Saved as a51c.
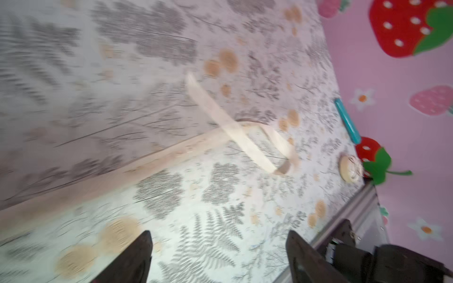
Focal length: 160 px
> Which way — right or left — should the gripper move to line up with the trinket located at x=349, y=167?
Right.
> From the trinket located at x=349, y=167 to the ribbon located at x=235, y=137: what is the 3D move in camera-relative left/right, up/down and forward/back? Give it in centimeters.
Left: 30 cm / up: 6 cm / back: 13 cm.
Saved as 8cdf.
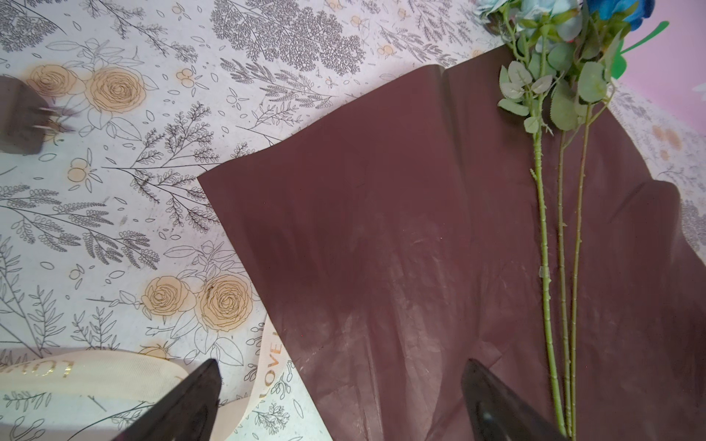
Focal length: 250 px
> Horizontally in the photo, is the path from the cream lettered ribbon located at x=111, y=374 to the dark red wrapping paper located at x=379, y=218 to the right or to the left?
Right.
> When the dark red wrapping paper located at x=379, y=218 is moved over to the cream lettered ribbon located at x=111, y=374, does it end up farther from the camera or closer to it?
Closer.
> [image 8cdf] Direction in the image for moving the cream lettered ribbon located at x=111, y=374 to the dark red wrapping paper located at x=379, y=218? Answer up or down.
Up.
